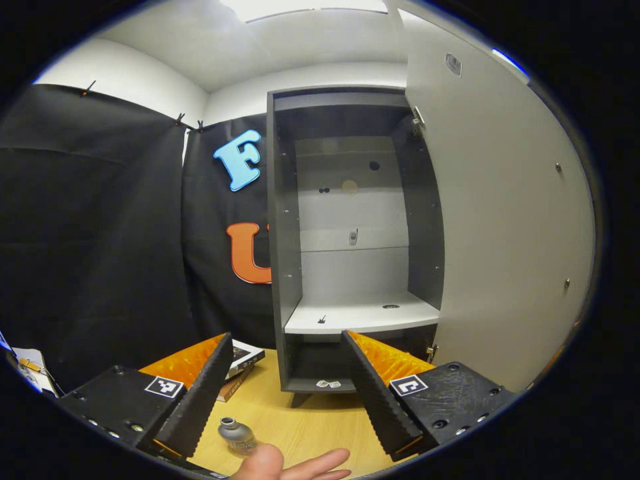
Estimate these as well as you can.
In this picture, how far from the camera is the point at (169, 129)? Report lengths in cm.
That's 76.9 cm.

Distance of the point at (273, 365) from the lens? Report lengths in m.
The point at (273, 365) sits about 0.666 m away.

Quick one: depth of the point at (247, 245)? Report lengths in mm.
That's 866 mm.

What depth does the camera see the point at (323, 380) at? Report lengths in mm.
The camera is 425 mm from the point at (323, 380).

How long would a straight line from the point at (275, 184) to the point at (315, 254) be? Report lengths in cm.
About 33.0 cm, straight-line.

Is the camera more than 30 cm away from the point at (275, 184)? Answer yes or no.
Yes

